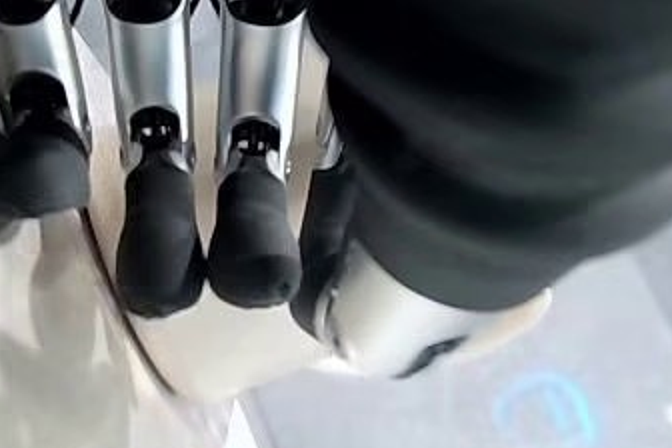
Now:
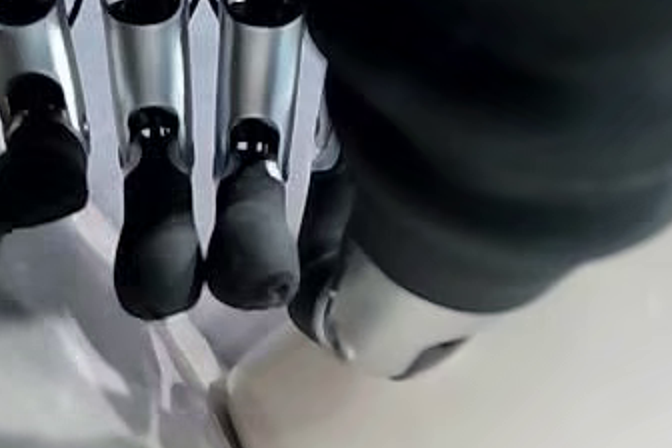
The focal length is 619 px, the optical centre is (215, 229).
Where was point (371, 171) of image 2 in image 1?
on the gripper
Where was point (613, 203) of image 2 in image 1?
on the gripper
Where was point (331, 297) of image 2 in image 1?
on the gripper
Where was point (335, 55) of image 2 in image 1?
on the gripper
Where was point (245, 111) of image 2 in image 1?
on the gripper
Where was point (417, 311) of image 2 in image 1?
on the gripper
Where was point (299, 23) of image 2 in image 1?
on the gripper
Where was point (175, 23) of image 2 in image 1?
on the gripper
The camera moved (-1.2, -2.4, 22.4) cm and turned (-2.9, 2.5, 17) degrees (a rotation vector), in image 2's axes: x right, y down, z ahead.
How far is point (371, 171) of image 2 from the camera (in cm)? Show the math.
In image 1: it moves with the camera, so can't triangulate
Depth by eye ≈ 7.9 cm
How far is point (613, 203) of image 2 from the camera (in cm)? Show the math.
In image 1: it moves with the camera, so can't triangulate
Depth by eye ≈ 6.6 cm
